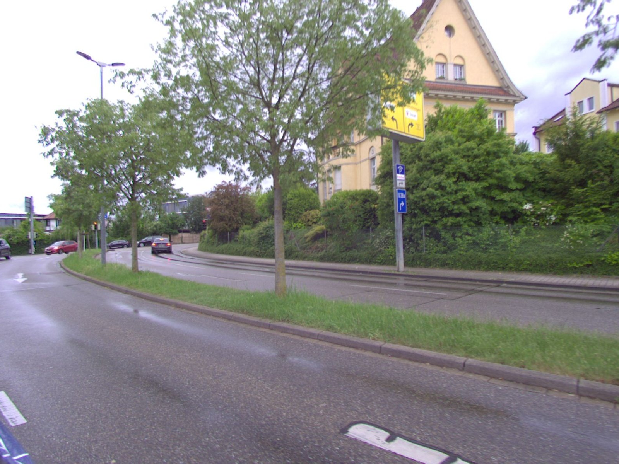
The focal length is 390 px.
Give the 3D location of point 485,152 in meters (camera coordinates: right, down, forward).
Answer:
(6.92, -3.04, 15.46)

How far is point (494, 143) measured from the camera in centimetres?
1547

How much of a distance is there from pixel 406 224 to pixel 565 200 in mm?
5996

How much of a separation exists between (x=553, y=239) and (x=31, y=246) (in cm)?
7277

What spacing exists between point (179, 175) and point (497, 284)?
10.4m

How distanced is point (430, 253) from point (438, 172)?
335cm

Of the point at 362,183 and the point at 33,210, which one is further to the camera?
the point at 33,210

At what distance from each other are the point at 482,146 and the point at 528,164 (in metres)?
2.18

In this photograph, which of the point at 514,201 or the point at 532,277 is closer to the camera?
the point at 532,277

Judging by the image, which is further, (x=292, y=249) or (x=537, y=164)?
(x=292, y=249)

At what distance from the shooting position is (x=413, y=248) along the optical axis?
16962 millimetres

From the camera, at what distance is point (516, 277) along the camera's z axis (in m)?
12.8

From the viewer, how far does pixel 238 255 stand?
2772 cm

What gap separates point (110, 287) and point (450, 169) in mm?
13028

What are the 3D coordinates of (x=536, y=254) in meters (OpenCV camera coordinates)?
(7.83, 0.74, 13.66)

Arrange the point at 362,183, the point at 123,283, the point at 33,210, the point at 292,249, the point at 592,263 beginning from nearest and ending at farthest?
the point at 123,283 → the point at 592,263 → the point at 292,249 → the point at 362,183 → the point at 33,210

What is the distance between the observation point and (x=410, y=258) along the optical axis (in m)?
16.7

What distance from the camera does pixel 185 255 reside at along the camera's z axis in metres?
33.8

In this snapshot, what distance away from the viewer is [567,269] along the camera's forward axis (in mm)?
12974

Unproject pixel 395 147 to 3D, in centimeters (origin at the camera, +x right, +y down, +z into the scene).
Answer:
(341, -325, 1535)

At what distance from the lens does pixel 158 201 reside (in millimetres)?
11712

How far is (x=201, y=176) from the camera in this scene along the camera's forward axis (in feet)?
24.9

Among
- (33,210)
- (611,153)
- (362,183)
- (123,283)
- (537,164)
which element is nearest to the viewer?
(123,283)
